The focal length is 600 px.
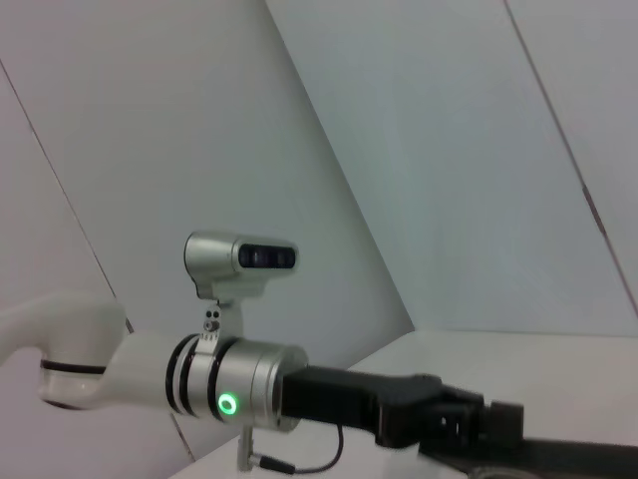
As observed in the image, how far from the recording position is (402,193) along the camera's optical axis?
2.547 feet

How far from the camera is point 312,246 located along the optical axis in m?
0.86

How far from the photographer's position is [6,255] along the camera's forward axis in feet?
2.33

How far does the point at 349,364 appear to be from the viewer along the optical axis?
2.868 feet

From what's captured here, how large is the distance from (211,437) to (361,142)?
0.44 meters

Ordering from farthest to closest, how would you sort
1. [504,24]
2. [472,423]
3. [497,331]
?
[497,331] > [504,24] > [472,423]

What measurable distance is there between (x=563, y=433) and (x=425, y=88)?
1.248 feet

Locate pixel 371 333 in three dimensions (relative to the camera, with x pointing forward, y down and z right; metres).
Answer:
(0.886, 0.135, 0.067)

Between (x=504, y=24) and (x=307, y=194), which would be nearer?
(x=504, y=24)

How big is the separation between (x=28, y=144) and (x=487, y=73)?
535mm

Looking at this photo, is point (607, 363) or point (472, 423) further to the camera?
point (607, 363)

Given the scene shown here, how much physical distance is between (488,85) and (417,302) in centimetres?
35.8

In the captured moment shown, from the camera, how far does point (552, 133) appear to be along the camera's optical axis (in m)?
0.56

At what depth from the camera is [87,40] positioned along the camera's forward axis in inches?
30.25

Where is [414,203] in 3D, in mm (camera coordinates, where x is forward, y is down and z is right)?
(764, -49, 112)

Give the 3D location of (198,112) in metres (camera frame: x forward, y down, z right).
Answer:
(0.807, -0.172, -0.169)

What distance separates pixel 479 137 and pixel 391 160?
6.12 inches

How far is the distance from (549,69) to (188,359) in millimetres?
391

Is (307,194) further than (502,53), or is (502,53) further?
(307,194)

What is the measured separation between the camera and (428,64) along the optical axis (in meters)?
0.65

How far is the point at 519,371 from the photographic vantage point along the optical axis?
0.61 metres

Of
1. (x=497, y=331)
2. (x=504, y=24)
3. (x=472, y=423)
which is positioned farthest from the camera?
(x=497, y=331)

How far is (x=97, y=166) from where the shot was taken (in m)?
0.76
